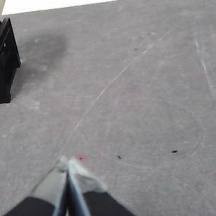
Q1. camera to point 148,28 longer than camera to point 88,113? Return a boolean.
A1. True

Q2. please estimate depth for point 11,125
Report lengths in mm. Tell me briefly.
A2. Maybe 362 mm.

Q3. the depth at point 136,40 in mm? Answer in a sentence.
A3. Its depth is about 540 mm.

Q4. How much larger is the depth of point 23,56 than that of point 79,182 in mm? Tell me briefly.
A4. Looks like 419 mm.

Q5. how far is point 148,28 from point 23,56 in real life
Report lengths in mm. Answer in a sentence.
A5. I'd say 231 mm.

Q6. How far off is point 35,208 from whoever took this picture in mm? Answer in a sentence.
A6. The depth is 87 mm.

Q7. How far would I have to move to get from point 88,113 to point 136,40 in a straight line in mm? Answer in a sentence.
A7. That's roughly 216 mm.

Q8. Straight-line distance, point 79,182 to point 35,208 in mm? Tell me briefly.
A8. Roughly 22 mm.

